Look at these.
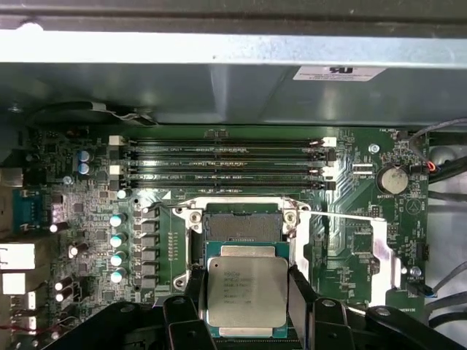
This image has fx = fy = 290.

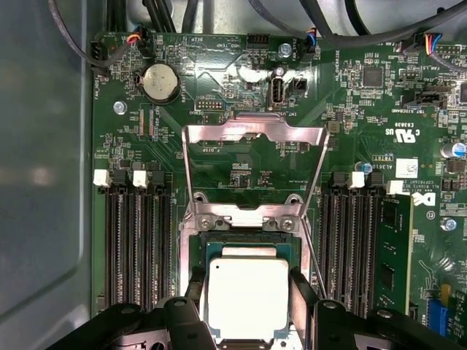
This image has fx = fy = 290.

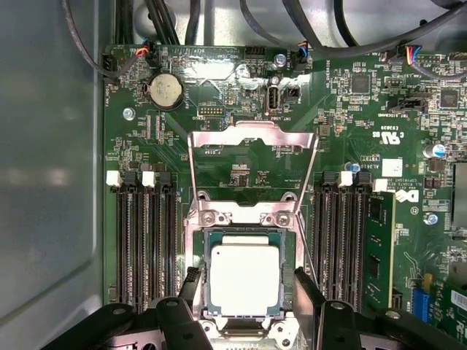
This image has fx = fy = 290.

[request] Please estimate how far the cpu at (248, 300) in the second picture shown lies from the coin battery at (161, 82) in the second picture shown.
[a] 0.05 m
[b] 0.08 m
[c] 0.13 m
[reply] c
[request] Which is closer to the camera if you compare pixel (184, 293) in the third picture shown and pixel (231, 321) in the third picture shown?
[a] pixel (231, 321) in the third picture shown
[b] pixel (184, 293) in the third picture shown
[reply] b
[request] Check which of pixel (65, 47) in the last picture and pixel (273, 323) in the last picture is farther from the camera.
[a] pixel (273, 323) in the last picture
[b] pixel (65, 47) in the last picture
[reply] a
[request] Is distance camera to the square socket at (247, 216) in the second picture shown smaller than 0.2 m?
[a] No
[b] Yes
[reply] b
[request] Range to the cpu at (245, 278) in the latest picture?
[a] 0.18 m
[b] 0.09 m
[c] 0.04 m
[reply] a
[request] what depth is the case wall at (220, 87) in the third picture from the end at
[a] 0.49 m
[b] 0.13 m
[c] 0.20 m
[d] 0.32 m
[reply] b
